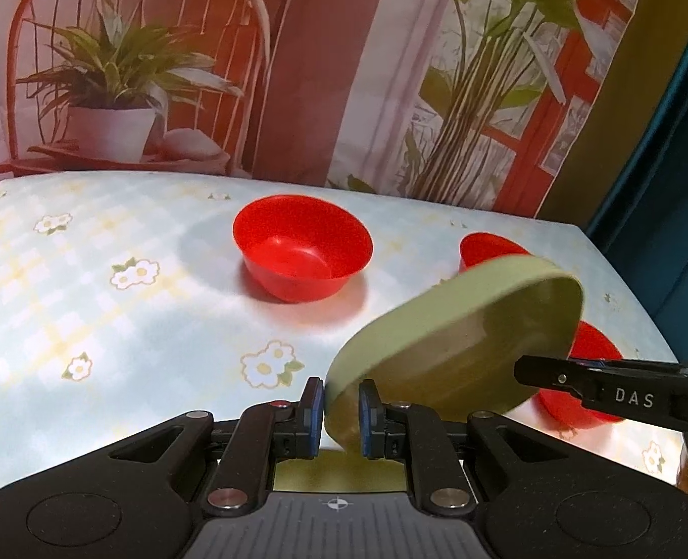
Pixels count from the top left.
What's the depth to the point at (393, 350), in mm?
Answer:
133 mm from the camera.
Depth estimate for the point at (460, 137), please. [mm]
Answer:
It's 527 mm away.
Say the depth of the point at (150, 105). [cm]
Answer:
Depth: 42.6 cm.
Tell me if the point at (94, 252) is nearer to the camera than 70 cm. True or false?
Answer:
True.
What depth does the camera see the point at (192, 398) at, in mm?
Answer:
The depth is 233 mm.
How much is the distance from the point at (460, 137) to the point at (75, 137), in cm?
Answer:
Estimated: 57.9 cm.
